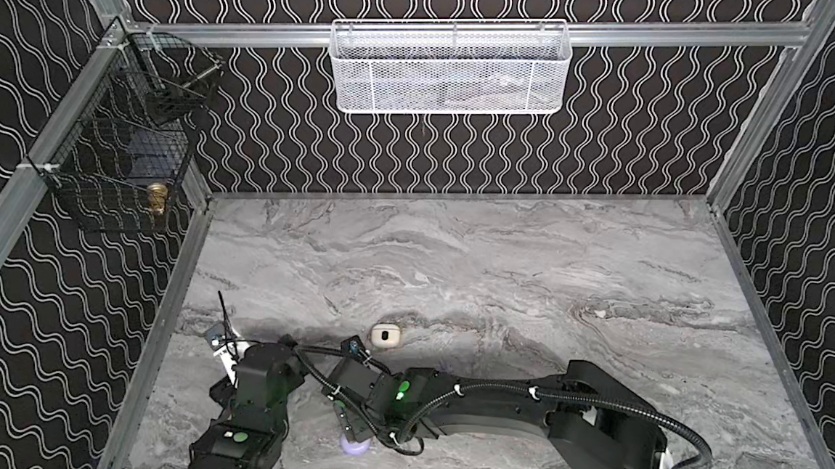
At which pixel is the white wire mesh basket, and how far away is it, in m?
(494, 72), 0.967 m
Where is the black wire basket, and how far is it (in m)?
(119, 148), 0.952 m
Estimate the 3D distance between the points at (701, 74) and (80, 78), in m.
1.077
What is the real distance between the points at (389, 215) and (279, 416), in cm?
60.3
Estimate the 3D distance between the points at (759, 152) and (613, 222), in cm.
31.9
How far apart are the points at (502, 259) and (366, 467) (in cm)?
49.2
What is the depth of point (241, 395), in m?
0.651
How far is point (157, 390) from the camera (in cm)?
94.4
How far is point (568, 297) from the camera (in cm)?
106.7
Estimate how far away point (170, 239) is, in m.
1.140
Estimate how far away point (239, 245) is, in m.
1.144
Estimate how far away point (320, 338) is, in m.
1.009
